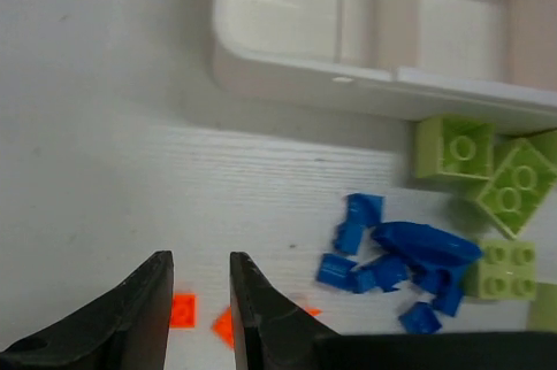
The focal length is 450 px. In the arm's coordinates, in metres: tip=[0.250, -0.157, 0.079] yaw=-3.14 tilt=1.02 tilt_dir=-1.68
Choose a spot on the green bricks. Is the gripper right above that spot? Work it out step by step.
Green bricks: at (516, 184)
Going straight down, the gripper lands at: (184, 263)
Error right in the picture ≈ 0.174 m
Error up in the picture ≈ 0.042 m
Picture right, in the arm's axes = (cos(yaw), sin(yaw)) = (cos(-3.14), sin(-3.14)) = (-1.000, -0.002)
Picture up, in the arm's axes = (-sin(yaw), cos(yaw)) = (0.002, -1.000)
Move = error right × picture right + error up × picture up = 0.174 × (-1.000, -0.002) + 0.042 × (0.002, -1.000) = (-0.174, -0.042) m
New position = tip + move = (0.250, -0.157) + (-0.174, -0.042) = (0.076, -0.199) m
Distance to move = √((-0.174)² + (-0.042)²) = 0.179 m
Lined up (within 0.02 m)? 0.179 ≥ 0.02, so no
